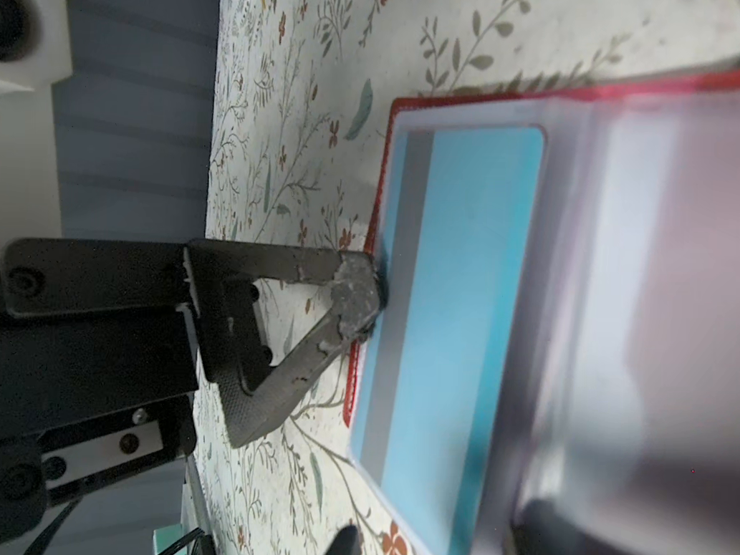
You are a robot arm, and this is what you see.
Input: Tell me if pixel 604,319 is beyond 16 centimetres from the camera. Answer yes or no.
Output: no
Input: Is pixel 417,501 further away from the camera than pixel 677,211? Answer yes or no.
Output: yes
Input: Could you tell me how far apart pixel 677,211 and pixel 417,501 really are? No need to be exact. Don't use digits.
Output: eight centimetres
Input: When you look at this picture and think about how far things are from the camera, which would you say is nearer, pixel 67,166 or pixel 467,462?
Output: pixel 467,462
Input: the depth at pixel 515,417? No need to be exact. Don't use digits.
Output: nine centimetres
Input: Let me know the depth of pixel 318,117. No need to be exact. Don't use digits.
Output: twenty-three centimetres
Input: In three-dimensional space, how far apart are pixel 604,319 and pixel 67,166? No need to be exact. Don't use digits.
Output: sixty-two centimetres
